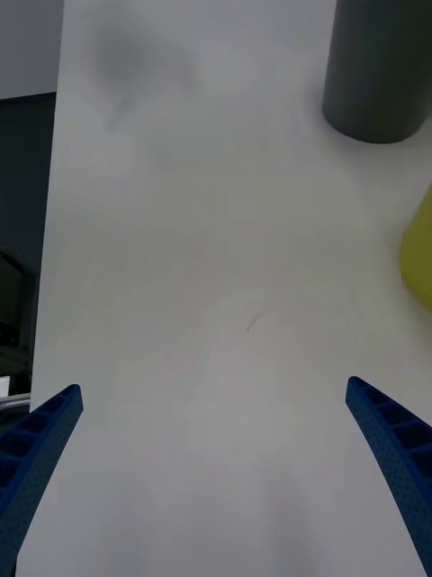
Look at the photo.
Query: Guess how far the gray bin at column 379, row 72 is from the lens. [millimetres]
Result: 429
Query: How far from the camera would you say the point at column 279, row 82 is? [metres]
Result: 0.595
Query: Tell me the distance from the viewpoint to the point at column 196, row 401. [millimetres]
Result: 343
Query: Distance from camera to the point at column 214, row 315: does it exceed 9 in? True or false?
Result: true
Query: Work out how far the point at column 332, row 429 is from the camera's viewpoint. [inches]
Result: 13.1
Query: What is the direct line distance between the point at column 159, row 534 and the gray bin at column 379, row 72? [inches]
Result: 21.6
